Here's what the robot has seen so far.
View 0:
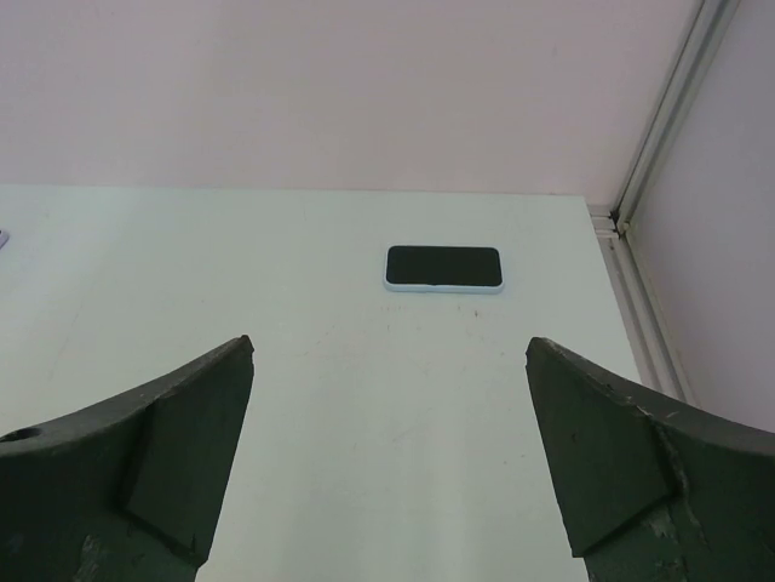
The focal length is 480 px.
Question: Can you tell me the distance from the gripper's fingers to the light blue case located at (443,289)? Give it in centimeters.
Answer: Roughly 43.8 centimetres.

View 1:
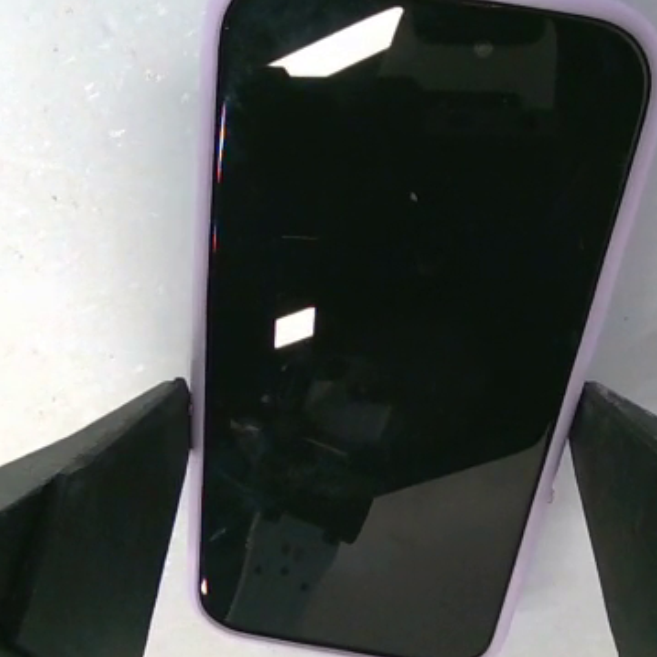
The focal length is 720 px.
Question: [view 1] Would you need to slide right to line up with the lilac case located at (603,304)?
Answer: Yes.

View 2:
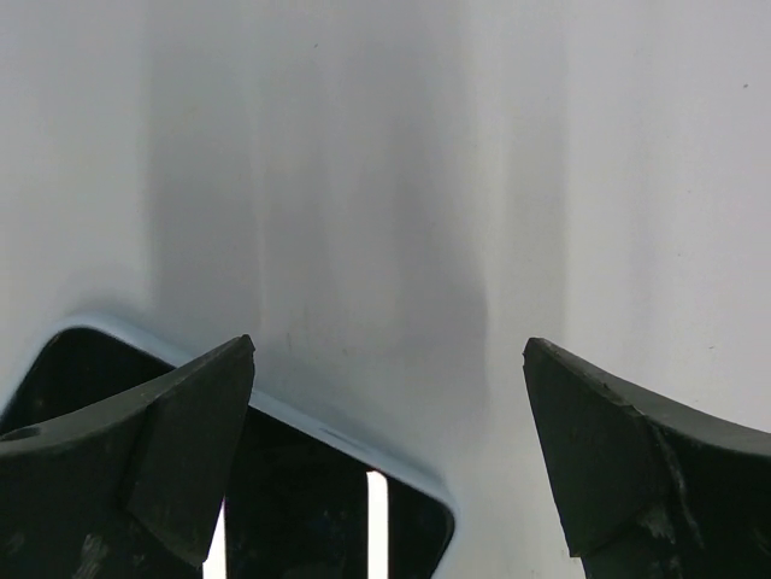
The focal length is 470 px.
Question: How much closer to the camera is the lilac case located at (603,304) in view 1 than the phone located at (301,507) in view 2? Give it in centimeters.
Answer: 2.5 centimetres.

